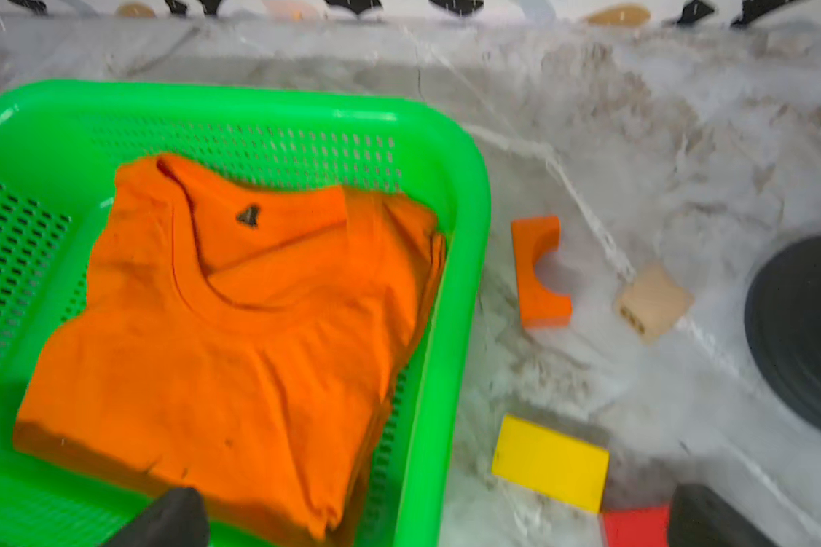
Please find the distance between the yellow wooden block at (545, 460) and the gripper's fingertips. Give it in m. Digits only. 0.193
Which way and how far, on each of its three axes, should the hand travel to reach the red wooden block at (637, 530)? Give it in m. right 0.093, down 0.137 and forward 0.089
left or right of the gripper, the orange arch block at (545, 309)? right
Forward gap along the gripper's axis between gripper tips and the orange arch block at (545, 309)? Give it in m. Digits only. 0.174
